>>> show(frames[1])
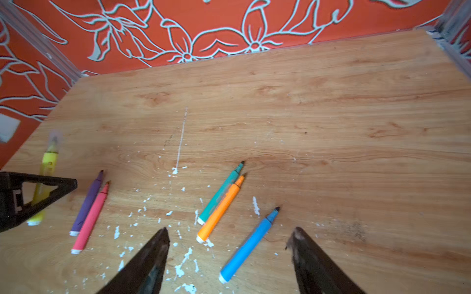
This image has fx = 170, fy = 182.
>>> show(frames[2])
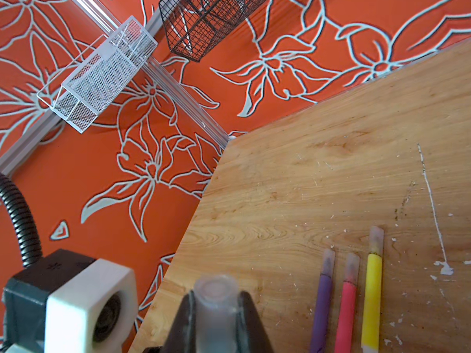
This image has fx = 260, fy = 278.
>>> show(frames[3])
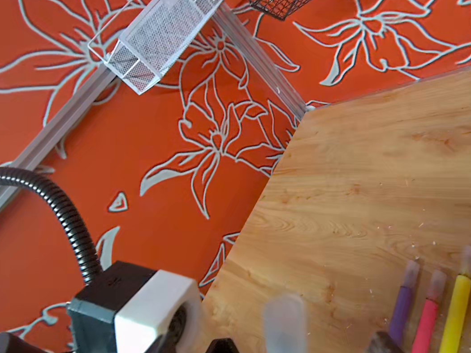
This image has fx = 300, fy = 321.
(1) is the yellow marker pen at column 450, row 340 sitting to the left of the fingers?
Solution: No.
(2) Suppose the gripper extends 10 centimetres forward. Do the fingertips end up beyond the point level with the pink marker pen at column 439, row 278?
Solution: No.
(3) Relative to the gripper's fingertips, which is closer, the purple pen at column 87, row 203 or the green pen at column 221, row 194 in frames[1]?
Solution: green pen
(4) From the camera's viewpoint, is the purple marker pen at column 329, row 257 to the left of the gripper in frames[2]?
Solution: No.
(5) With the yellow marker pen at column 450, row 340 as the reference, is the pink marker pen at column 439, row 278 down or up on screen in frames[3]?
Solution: up
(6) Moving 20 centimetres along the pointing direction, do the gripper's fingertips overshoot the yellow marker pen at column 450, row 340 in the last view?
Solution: Yes.
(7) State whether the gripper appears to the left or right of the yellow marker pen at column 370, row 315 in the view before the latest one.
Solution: left
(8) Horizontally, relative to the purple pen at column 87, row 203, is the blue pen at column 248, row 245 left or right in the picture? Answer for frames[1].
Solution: right
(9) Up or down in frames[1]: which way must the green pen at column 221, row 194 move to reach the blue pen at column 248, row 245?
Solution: down
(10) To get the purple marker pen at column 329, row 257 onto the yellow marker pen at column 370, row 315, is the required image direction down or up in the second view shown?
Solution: down
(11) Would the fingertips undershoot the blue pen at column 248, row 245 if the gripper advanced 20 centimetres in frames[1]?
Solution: No.
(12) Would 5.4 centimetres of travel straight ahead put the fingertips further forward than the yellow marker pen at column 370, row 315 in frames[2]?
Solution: No.
